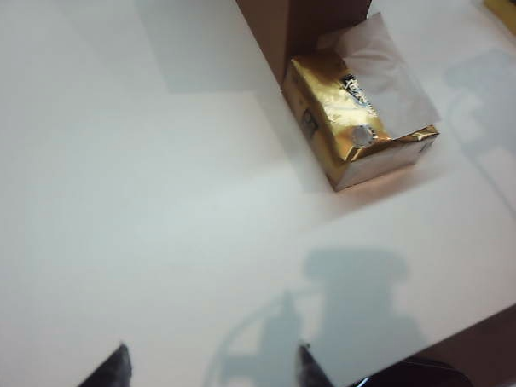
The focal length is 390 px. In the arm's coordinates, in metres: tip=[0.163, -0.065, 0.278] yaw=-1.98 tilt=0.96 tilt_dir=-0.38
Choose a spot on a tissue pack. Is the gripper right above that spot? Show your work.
Tissue pack: at (354, 119)
Going straight down, the gripper lands at: (247, 386)
Offset right in the picture ~ 0.097 m
Offset up in the picture ~ 0.227 m
Picture right, in the arm's axes = (cos(yaw), sin(yaw)) = (cos(-1.98), sin(-1.98)) = (-0.398, -0.917)
Picture up, in the arm's axes = (-sin(yaw), cos(yaw)) = (0.917, -0.398)
Move = offset right * picture right + offset up * picture up = 0.097 * (-0.398, -0.917) + 0.227 * (0.917, -0.398) = (0.170, -0.179) m
Goal = tip + move = (0.163, -0.065) + (0.170, -0.179) = (0.333, -0.244) m
Length of the move = sqrt(0.170**2 + (-0.179)**2) = 0.247 m
Lined up (within 0.02 m)? 0.247 >= 0.02, so no
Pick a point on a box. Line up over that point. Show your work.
Box: at (298, 25)
Going straight down, the gripper lands at: (247, 386)
Offset right in the picture ~ 0.044 m
Offset up in the picture ~ 0.310 m
Picture right, in the arm's axes = (cos(yaw), sin(yaw)) = (cos(-1.98), sin(-1.98)) = (-0.398, -0.917)
Picture up, in the arm's axes = (-sin(yaw), cos(yaw)) = (0.917, -0.398)
Move = offset right * picture right + offset up * picture up = 0.044 * (-0.398, -0.917) + 0.310 * (0.917, -0.398) = (0.267, -0.164) m
Goal = tip + move = (0.163, -0.065) + (0.267, -0.164) = (0.430, -0.229) m
Length of the move = sqrt(0.267**2 + (-0.164)**2) = 0.313 m
Lined up to begin with (within 0.02 m)? 0.313 >= 0.02, so no
